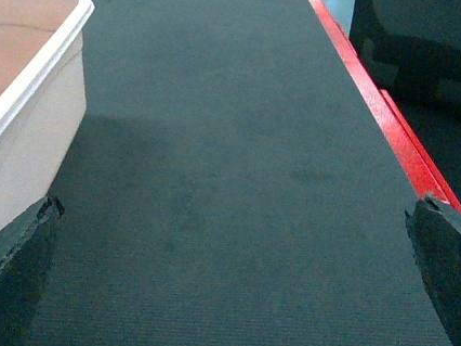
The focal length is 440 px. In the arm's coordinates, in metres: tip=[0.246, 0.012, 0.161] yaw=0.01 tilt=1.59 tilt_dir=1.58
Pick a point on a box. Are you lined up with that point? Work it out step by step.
Box: at (1, 124)
Going straight down, the gripper lands: below the picture
Gap right in the picture: about -0.125 m
Gap up in the picture: about 0.148 m
Picture right, in the arm's axes = (cos(yaw), sin(yaw)) = (cos(0.01), sin(0.01)) = (1.000, 0.010)
Picture up, in the arm's axes = (-sin(yaw), cos(yaw)) = (-0.010, 1.000)
Move = gap right * picture right + gap up * picture up = -0.125 * (1.000, 0.010) + 0.148 * (-0.010, 1.000) = (-0.126, 0.147) m
Target = tip + move = (0.246, 0.012) + (-0.126, 0.147) = (0.120, 0.159) m
Length of the move = sqrt((-0.126)^2 + 0.147^2) = 0.194 m
Lined up (within 0.02 m)? 0.194 >= 0.02, so no
